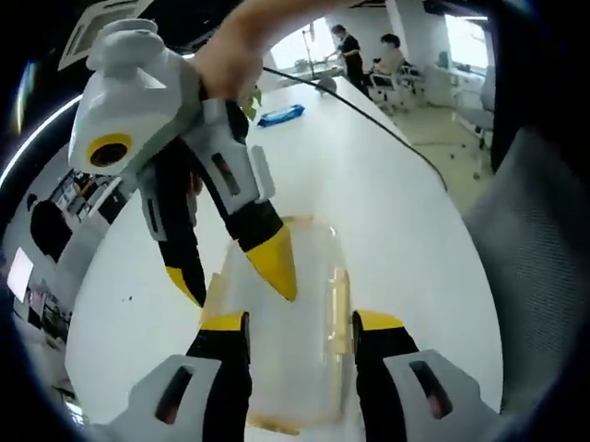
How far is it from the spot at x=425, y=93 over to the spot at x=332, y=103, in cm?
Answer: 313.8 centimeters
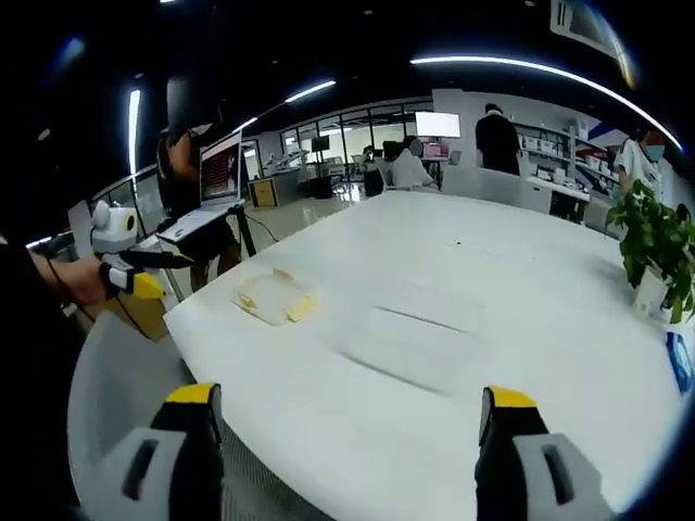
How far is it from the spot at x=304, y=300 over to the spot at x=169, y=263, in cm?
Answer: 25.9 centimeters
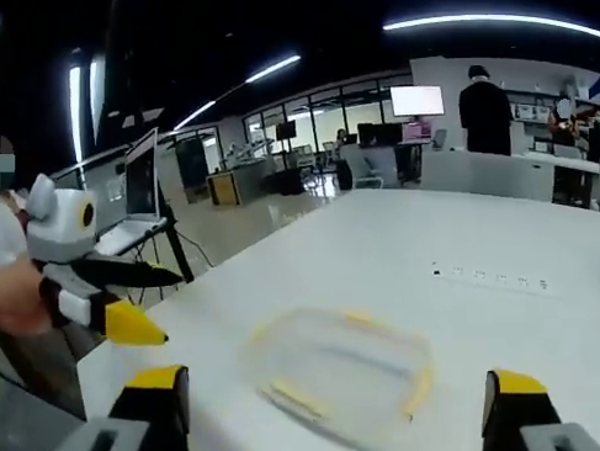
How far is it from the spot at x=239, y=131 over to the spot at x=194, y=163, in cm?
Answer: 136.7 centimeters
